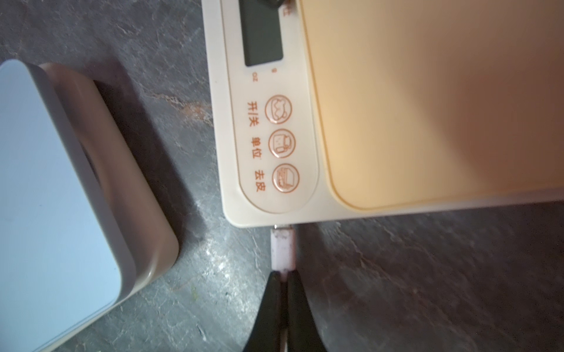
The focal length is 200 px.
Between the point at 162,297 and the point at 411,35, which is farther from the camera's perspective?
the point at 162,297

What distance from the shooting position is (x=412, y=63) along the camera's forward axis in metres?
0.070

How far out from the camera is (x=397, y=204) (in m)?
0.070

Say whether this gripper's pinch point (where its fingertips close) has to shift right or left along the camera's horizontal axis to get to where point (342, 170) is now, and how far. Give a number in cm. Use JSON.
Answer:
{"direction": "right", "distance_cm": 2.3}

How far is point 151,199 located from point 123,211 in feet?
0.049

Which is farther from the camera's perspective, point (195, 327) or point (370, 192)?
point (195, 327)

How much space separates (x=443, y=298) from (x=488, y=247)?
3.1 centimetres

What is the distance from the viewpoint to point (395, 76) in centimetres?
7.1

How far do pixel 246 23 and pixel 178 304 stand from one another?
0.149m

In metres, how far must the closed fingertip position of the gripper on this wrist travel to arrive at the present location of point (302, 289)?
0.016

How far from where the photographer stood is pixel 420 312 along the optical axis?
0.320 ft

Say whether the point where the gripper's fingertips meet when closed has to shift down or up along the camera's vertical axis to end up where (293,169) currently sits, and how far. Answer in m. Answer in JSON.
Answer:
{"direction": "up", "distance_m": 0.052}

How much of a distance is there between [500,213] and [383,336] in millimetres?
79

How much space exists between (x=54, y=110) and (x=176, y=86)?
0.186 ft

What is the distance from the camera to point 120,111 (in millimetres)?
128

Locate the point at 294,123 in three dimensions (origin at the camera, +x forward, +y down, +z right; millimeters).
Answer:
(87, -20, 7)

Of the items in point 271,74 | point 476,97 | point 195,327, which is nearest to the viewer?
point 476,97

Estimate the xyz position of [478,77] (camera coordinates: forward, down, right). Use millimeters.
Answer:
(67, -30, 68)

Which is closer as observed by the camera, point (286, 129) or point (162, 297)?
point (286, 129)

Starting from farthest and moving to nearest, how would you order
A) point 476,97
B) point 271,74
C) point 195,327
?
point 195,327 → point 271,74 → point 476,97

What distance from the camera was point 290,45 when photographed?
88 millimetres

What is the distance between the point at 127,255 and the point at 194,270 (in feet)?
0.125

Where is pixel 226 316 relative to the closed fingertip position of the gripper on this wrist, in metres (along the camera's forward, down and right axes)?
(0.019, 0.027, -0.030)

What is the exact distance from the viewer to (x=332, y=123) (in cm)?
7.5

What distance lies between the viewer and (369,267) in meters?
0.102

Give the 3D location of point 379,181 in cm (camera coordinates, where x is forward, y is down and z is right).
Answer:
(7.1, 0.3, 3.6)

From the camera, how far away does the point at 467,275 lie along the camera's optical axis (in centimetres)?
9.4
